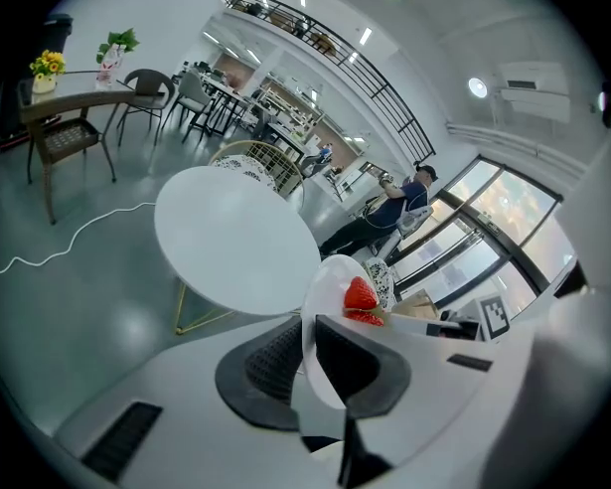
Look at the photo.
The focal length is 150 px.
the spot at pixel [332, 123] depth estimate = 407 cm.
the spot at pixel [385, 144] vs the spot at pixel [195, 175] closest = The spot at pixel [195, 175].
the spot at pixel [268, 123] camera range = 154 cm.
straight-line distance the spot at pixel [426, 262] to the spot at pixel [238, 140] = 474 cm.
depth at the spot at pixel [200, 189] = 32 cm.
